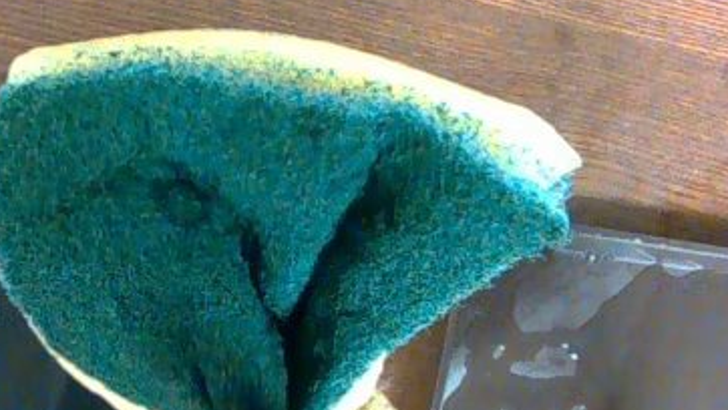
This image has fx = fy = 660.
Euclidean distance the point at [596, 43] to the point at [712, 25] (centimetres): 6.6
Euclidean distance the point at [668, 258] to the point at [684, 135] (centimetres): 6.3
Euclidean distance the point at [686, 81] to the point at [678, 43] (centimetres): 2.0
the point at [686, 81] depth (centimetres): 35.6
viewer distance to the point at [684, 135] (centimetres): 36.0
